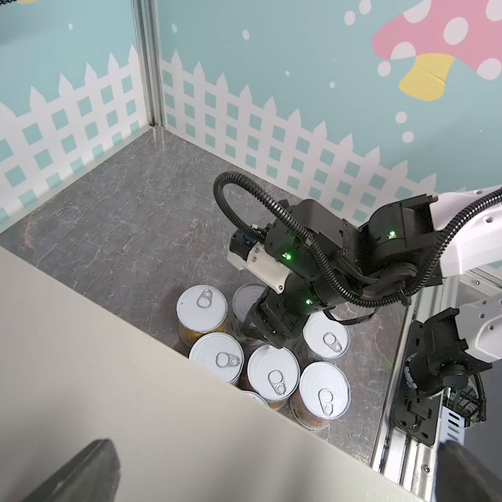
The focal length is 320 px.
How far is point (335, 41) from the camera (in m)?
0.555
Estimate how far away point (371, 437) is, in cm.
48.4
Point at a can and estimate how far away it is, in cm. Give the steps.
Location: (319, 401)
Edge pixels: (298, 386), (346, 408)
Size in the image = sqrt((346 - 298)^2 + (408 - 386)^2) = 53 px
True size ≈ 7.3 cm
Distance = focal length * true size / size in the image = 320 * 7.3 / 53 = 44.1 cm
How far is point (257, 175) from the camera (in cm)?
83.0
